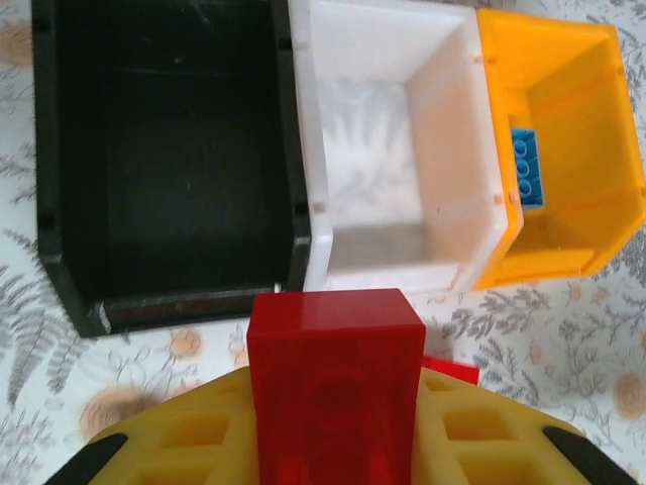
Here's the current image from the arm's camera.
Question: Not the pixel distance, the real one: how far is the spot at (321,100) from the spot at (575,297) in metres? Round it.
Answer: 0.27 m.

Question: Not the pixel distance, the real one: how far is the spot at (423,415) from the spot at (87,18) in metres? Round it.
Answer: 0.25 m.

Question: Not the pixel distance, the real one: how far is the spot at (378,185) from the spot at (469,326) in metres? Round it.
Answer: 0.13 m.

Question: Find the difference in distance from the camera, the spot at (469,326) versus the spot at (87,18). I need it in metres. Round it.
Answer: 0.10 m.

Question: Give me the range from the camera to the spot at (339,192). I need it in metres. Round it.
Answer: 0.29 m.

Question: Depth estimate for the spot at (378,185), please. I need it in metres. Round it.
Answer: 0.30 m.

Question: Say whether the spot at (321,100) is located less than 0.2 m from the camera that shot this. True or false?
Answer: False.

